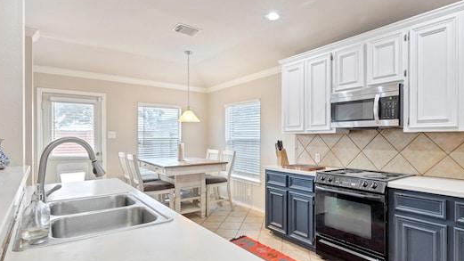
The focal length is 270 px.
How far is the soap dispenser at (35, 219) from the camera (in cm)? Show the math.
Opposite edges: (36, 189), (36, 243)
Real span: about 20.9 cm
Apparent span = 243 - 189 = 54 px
Depth = focal length * real span / apparent span = 270 * 20.9 / 54 = 104.5 cm
